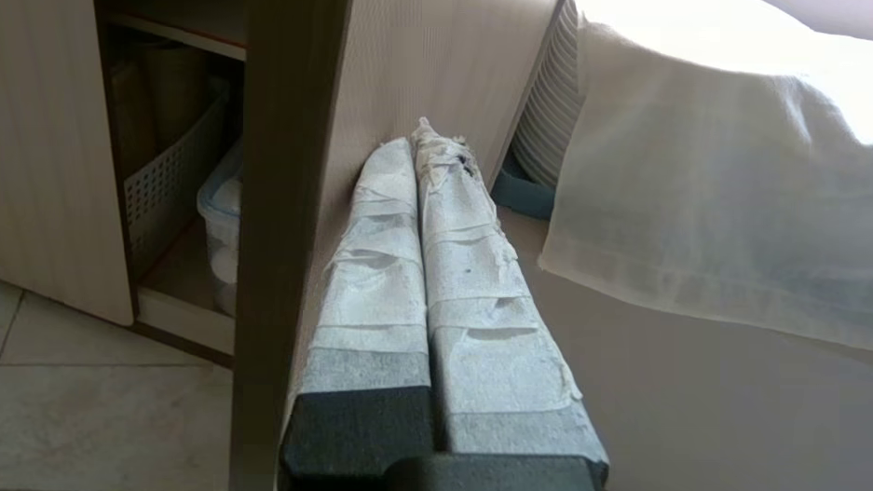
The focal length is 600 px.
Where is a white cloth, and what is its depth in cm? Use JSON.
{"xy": [757, 210], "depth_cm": 57.6}
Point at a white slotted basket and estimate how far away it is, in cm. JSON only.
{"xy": [161, 186], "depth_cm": 92.8}
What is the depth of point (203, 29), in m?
0.73
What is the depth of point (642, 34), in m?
0.57
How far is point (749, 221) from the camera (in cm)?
58.3
